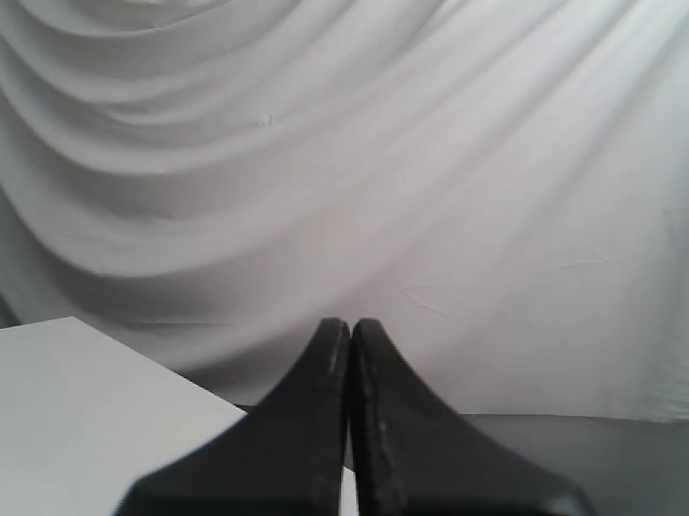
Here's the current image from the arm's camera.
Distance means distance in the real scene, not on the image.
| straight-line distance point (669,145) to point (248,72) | 684mm. |
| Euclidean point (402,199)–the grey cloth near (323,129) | 186mm. |
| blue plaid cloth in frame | NO. |
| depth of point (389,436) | 69mm. |
